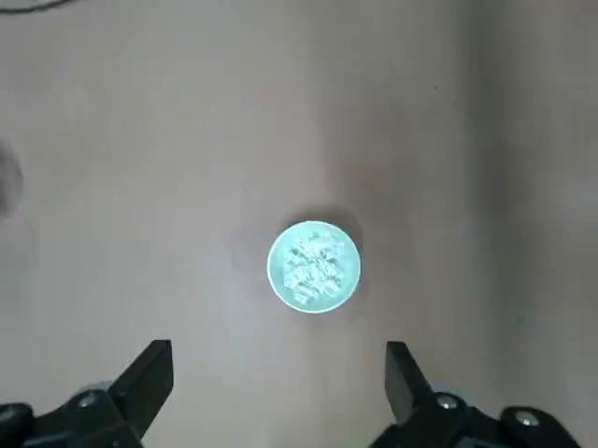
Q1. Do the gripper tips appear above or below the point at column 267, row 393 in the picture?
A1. above

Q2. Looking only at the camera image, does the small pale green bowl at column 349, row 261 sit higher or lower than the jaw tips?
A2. higher

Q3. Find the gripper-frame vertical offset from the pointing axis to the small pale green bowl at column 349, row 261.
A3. 1.9 in down

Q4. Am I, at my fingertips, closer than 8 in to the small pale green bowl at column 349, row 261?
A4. no

